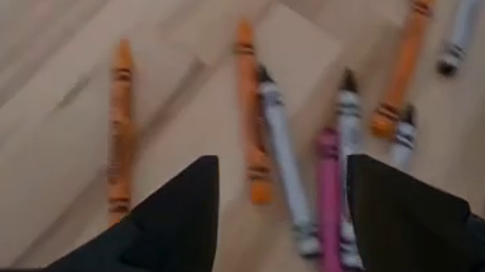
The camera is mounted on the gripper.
Is the lone orange crayon at pixel column 120, row 127 sitting left or right of the fingertips? My answer: left.
Is the pointing axis of your fingers within 3 centimeters of the crayons at pixel column 330, row 209? Write 1 for yes and 0 for no. 0
The lone orange crayon at pixel column 120, row 127: how far in front of the fingers, along the direction the hand points? Roughly is fine. About 10 centimeters.
would 3 centimeters of forward travel leave the gripper short of the crayons at pixel column 330, row 209
Write 1 for yes and 0 for no. 1
